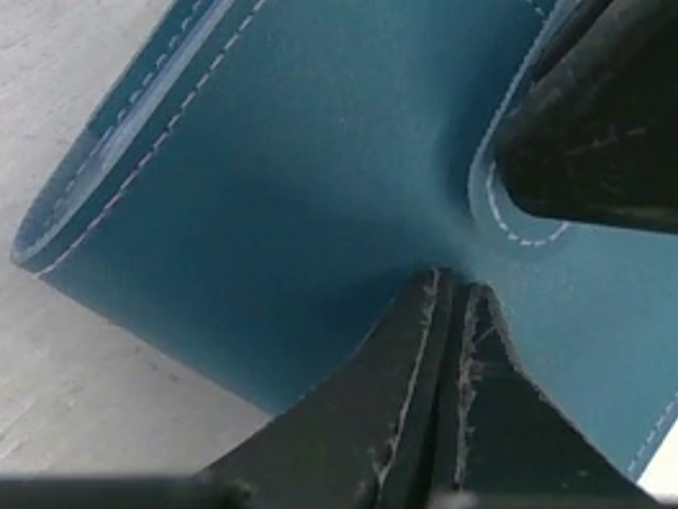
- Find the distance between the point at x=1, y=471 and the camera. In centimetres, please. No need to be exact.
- roughly 15 centimetres
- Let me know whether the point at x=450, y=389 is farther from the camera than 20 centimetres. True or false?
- false
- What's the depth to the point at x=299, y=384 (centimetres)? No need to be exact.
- roughly 15 centimetres
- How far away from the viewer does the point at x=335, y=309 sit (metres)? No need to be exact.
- roughly 0.14 metres
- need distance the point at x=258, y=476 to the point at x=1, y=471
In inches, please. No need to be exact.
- roughly 3 inches
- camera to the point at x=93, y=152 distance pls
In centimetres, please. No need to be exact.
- roughly 14 centimetres
